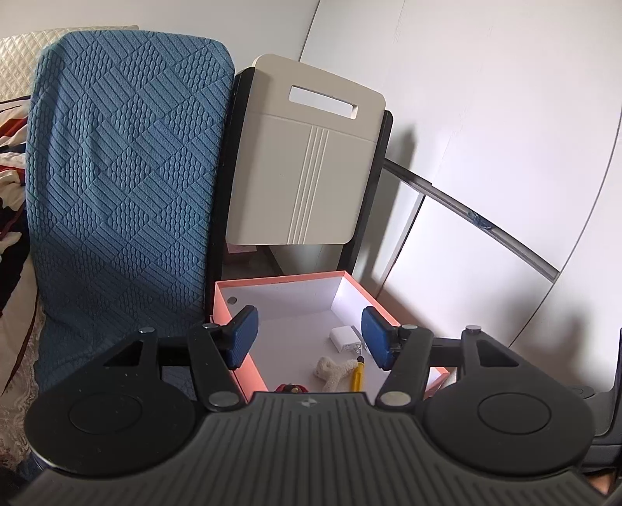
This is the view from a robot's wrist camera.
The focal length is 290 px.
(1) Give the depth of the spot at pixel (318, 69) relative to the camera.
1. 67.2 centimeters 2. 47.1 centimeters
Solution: 2. 47.1 centimeters
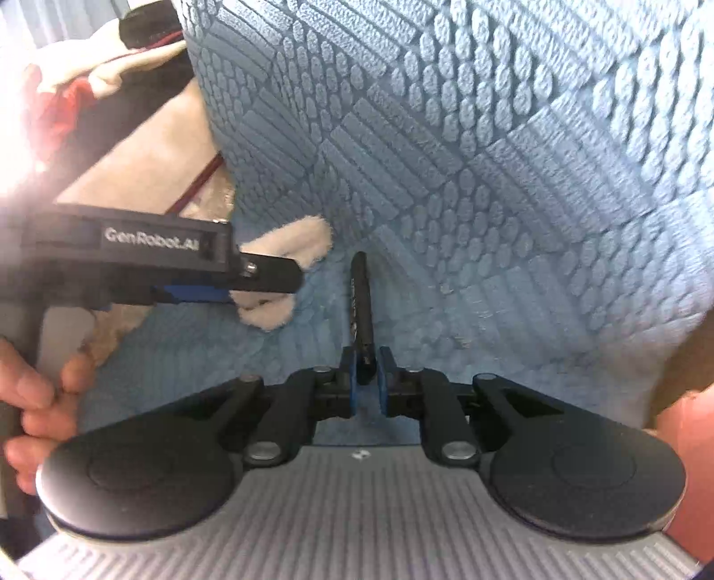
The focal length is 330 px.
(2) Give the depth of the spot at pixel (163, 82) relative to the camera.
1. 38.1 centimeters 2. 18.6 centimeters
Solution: 2. 18.6 centimeters
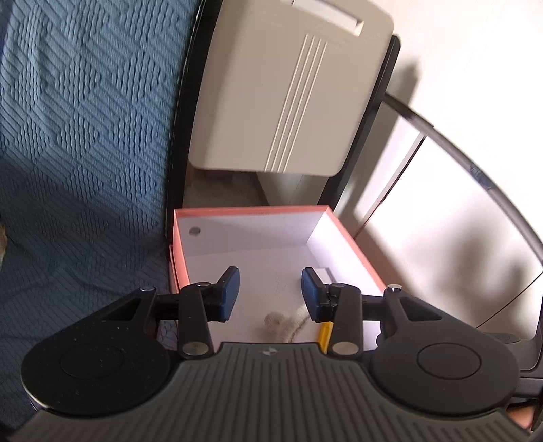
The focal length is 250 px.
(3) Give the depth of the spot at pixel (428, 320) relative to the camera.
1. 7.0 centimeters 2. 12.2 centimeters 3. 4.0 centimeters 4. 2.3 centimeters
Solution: 1. 7.0 centimeters
